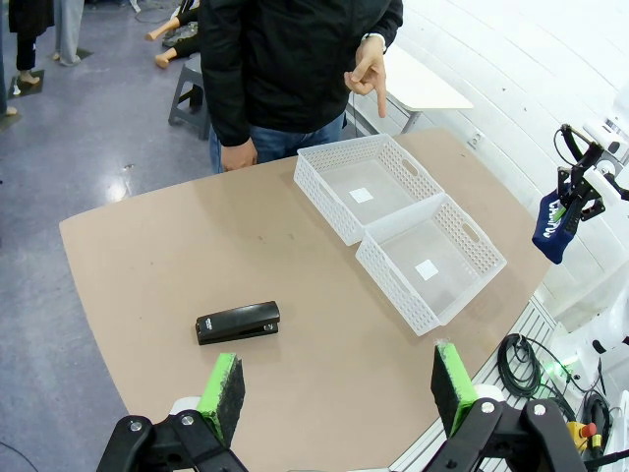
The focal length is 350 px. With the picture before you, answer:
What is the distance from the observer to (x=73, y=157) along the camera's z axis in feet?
5.243

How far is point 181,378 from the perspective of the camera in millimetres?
433

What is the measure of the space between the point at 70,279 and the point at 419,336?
137.1cm

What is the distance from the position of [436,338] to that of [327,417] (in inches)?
10.45

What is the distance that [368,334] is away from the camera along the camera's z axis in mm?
578

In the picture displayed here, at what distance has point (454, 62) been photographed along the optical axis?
1.795m

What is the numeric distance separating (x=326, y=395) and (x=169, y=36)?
125.23 inches

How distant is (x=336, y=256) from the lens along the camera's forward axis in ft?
2.131

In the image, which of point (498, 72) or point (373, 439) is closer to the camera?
point (373, 439)

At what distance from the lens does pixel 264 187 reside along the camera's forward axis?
26.92 inches

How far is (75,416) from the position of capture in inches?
37.36

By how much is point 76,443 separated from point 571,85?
2.637 m

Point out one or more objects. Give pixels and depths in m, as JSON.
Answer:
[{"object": "stapler", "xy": [238, 321], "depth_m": 0.466}]

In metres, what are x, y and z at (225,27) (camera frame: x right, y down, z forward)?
(-0.173, -0.413, 0.539)

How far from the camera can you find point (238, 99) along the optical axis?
64.0 centimetres

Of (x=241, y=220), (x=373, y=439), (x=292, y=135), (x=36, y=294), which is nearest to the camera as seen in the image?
(x=373, y=439)

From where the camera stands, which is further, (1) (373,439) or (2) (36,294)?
(2) (36,294)

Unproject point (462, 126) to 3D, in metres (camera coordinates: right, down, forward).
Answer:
(0.864, -0.779, 1.954)
